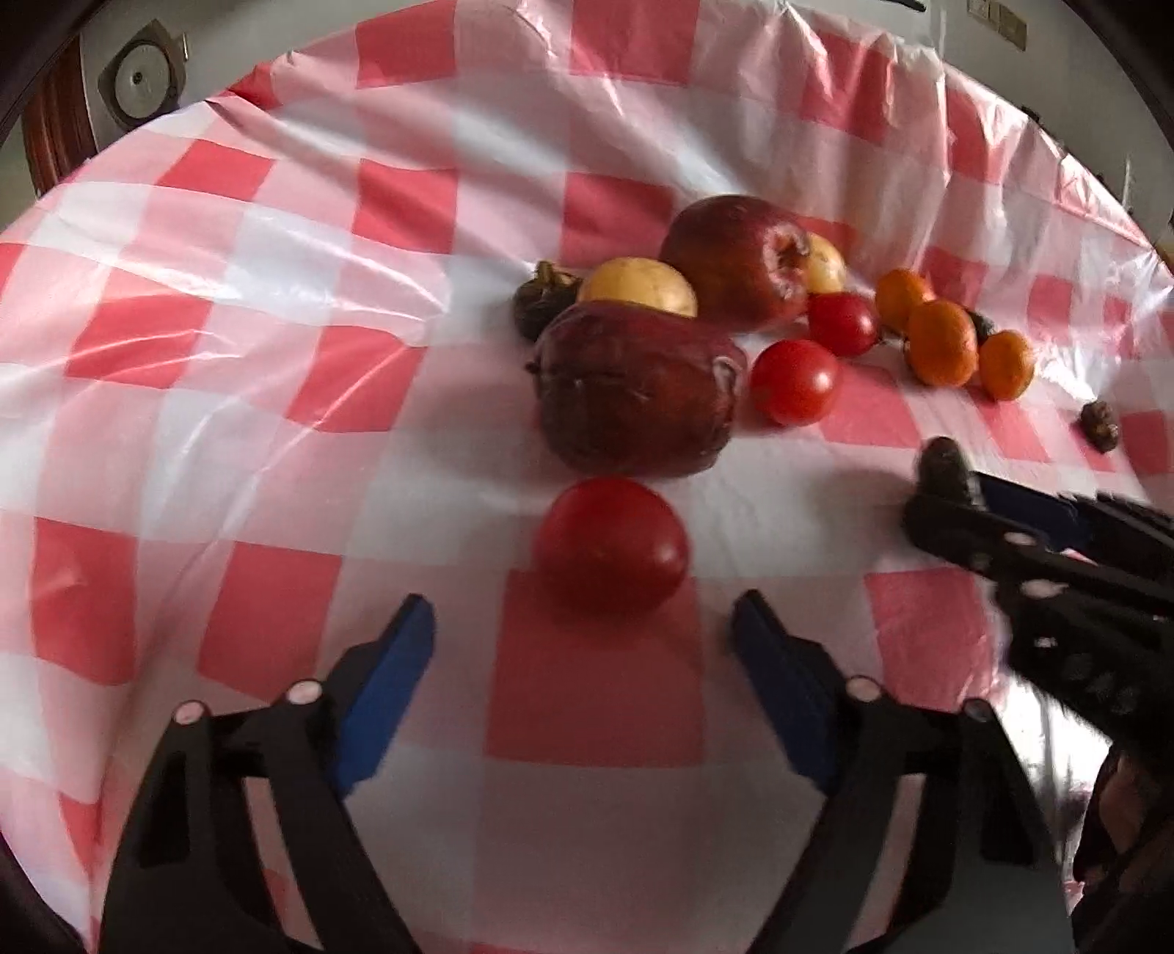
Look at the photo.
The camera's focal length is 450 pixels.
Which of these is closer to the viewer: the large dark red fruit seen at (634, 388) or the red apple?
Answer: The large dark red fruit.
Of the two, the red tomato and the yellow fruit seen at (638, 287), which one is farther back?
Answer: The yellow fruit.
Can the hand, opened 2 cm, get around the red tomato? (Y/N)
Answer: N.
